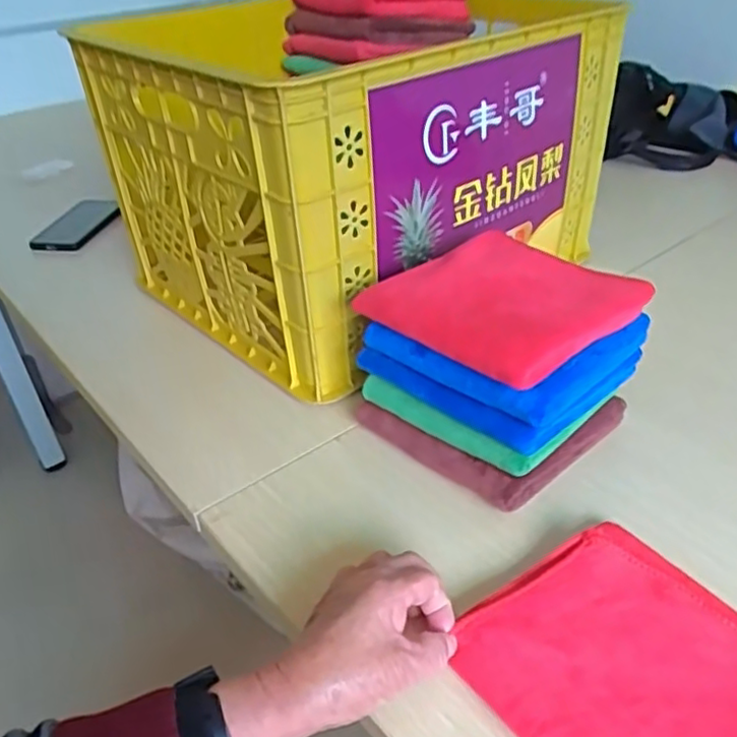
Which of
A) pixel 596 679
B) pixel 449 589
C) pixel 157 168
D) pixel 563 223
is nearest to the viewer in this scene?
pixel 596 679

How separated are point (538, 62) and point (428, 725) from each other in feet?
1.968

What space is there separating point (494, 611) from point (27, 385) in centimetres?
178.2

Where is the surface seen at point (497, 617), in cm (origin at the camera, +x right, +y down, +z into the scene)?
(8.1, 15.5, 41.6)

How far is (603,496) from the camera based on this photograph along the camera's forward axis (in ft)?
1.727

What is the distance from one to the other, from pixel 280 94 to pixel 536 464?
0.329m

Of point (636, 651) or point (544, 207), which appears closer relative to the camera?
point (636, 651)

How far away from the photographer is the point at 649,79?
138.8cm

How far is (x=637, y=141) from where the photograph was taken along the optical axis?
4.359ft

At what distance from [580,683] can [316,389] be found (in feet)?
1.137

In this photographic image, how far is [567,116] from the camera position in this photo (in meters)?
0.736

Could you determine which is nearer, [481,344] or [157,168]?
[481,344]

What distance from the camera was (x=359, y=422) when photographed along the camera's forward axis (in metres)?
0.595

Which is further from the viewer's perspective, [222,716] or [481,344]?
[481,344]

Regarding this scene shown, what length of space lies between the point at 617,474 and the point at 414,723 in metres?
0.267

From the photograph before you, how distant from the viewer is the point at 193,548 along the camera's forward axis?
4.344ft

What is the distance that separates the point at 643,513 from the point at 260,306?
0.394 metres

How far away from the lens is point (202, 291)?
0.744m

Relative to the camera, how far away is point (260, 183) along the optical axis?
0.542 m

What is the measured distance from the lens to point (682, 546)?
48.5 centimetres

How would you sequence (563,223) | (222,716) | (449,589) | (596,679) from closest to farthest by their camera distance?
(222,716)
(596,679)
(449,589)
(563,223)

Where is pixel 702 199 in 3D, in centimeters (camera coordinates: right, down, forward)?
(52.2, -26.3, 104.5)

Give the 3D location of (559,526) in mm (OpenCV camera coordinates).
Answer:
(144, 119, 502)
